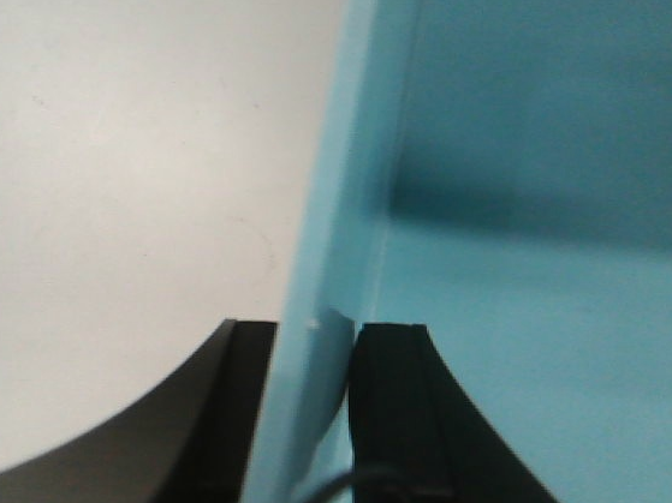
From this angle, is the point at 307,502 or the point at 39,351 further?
the point at 39,351

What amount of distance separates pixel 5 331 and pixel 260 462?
23.8 centimetres

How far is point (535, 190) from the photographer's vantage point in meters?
0.20

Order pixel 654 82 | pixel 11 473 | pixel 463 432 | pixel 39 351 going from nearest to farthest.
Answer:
1. pixel 11 473
2. pixel 463 432
3. pixel 654 82
4. pixel 39 351

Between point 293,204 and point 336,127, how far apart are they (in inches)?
1.87

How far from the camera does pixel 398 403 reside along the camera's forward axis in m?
0.09

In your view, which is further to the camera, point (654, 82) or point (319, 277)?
point (654, 82)

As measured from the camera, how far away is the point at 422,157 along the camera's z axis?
21.0 cm

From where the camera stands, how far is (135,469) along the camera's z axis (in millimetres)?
65

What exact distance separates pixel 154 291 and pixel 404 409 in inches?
8.41

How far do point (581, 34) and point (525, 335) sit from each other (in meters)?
0.10

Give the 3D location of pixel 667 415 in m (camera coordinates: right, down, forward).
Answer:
(0.108, 0.054, 0.200)

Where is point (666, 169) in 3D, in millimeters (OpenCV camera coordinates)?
(106, -26, 194)

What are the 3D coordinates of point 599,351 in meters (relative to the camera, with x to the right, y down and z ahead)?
(0.087, 0.033, 0.201)

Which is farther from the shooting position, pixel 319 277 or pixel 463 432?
pixel 319 277

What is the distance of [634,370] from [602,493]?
0.141 ft

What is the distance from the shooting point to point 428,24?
0.20 m

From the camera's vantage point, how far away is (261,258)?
0.26m

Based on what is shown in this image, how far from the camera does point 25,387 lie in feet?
0.92

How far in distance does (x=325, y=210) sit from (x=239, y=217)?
63mm

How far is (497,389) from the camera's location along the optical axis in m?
0.20

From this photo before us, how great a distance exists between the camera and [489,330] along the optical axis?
0.20m

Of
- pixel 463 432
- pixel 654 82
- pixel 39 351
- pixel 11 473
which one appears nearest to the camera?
pixel 11 473
